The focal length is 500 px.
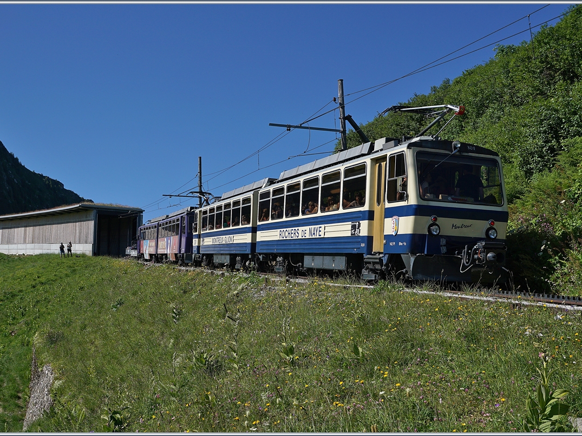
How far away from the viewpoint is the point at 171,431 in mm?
5546

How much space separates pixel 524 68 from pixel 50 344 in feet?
87.4

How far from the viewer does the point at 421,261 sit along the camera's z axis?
380 inches

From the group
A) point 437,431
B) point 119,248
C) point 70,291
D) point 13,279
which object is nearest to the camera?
point 437,431

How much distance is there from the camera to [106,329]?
51.7ft

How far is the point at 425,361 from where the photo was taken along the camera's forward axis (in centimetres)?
540

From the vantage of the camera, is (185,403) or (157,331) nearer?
(185,403)

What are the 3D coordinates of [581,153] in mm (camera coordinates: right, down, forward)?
(7901, -1747, 13593)

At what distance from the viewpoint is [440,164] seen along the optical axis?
10.1 m

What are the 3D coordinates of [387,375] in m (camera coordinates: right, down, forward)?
(1.00, 1.63, 5.18)

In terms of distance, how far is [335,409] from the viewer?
4.76 m

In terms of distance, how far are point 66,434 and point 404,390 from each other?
338cm

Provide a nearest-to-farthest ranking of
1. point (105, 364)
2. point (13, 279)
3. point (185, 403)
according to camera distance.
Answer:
1. point (185, 403)
2. point (105, 364)
3. point (13, 279)

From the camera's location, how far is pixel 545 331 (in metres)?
5.53

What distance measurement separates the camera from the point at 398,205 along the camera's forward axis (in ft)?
33.3

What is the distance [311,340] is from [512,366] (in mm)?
2883

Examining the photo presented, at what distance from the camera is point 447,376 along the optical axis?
16.1 ft

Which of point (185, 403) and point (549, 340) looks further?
point (185, 403)

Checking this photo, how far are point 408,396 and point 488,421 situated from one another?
0.78 m

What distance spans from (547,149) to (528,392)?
1683 centimetres

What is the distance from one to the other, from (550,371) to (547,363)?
386mm

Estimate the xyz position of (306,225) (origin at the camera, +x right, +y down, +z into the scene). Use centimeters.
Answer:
(42, 21, 1346)

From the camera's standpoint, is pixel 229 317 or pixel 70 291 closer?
pixel 229 317
